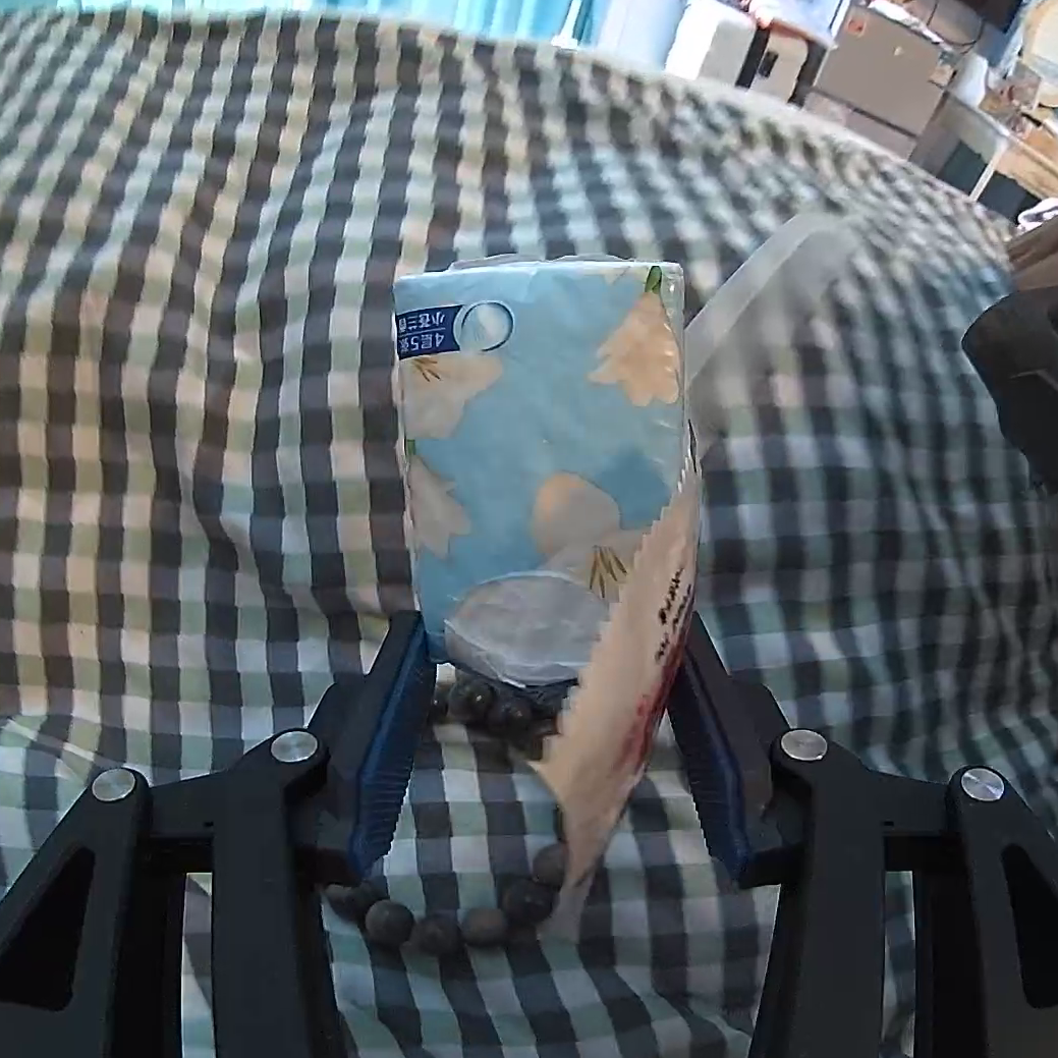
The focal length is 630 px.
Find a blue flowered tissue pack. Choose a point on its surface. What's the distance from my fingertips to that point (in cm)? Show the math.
Where the fingertips would meet: pixel (541, 633), depth: about 13.1 cm
Blue flowered tissue pack: pixel (544, 421), depth: about 9.4 cm
Forward = object depth - fingertip depth = 9.4 - 13.1 = -3.7 cm
Right of the fingertips: about 0.0 cm
Down from the fingertips: about -4.2 cm
Distance = sqrt(forward^2 + right^2 + down^2) = sqrt((-3.7)^2 + 0.0^2 + (-4.2)^2) = 5.6 cm
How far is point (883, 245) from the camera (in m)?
0.211
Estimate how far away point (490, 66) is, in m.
0.234
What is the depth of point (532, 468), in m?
0.095
